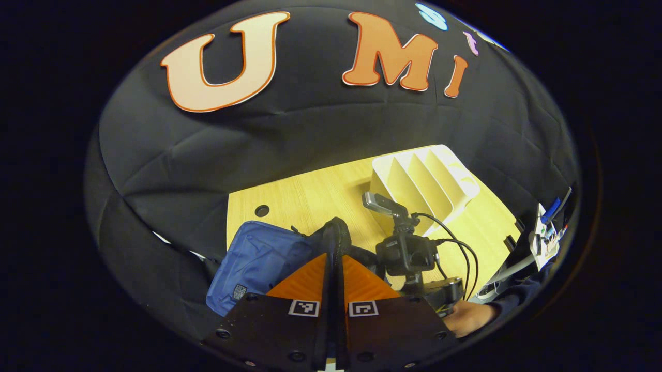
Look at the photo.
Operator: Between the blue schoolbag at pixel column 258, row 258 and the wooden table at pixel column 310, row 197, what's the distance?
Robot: Roughly 33.6 centimeters.
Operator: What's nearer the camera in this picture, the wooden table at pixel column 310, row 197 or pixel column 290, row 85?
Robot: Should be pixel column 290, row 85.
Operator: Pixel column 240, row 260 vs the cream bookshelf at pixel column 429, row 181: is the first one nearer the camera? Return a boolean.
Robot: True
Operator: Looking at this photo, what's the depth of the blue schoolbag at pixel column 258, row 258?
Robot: Somewhere near 34.7 centimeters.
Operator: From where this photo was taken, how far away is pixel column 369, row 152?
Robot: Somewhere near 72.2 centimeters.
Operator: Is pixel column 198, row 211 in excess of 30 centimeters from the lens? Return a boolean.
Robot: True
